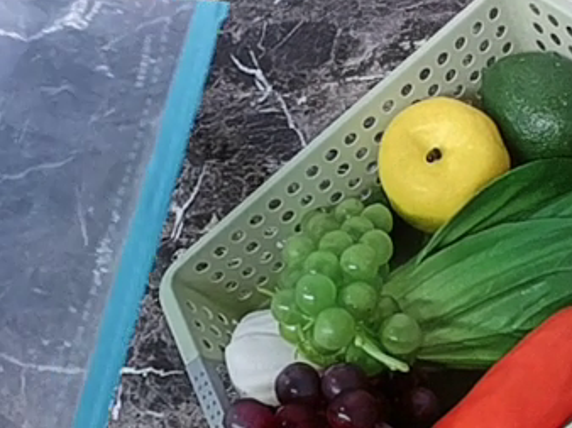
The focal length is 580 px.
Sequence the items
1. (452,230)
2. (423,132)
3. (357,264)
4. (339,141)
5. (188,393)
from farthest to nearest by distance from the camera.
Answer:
(188,393) → (339,141) → (423,132) → (452,230) → (357,264)

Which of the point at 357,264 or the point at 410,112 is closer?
the point at 357,264

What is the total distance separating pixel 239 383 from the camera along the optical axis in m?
0.297

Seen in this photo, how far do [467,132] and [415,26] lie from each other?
0.184 meters

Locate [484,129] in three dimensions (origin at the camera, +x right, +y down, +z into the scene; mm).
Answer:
(107, -45, 298)

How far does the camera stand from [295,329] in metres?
0.274

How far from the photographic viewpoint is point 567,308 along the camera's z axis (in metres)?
0.227

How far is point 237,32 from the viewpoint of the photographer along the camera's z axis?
1.818 feet

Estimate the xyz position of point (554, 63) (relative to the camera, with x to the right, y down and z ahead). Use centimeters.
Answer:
(15.4, -8.5, 30.1)

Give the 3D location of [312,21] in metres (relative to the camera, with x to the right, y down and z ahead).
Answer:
(0.027, -0.174, 0.507)

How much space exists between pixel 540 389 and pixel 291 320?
0.384 ft

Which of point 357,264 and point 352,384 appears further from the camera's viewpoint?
point 357,264

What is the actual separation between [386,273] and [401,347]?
0.054 m

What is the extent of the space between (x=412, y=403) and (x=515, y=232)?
0.095 meters

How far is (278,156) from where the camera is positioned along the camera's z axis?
0.458m

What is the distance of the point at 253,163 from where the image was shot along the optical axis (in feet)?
1.539

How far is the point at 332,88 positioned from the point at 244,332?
0.766 feet

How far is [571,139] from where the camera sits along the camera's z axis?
288mm

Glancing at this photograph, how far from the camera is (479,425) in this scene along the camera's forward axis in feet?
0.693

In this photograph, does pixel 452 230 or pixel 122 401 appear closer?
pixel 452 230

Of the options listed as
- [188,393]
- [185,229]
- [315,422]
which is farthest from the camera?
[185,229]

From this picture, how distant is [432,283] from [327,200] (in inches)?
4.21

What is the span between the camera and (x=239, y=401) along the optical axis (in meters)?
0.225
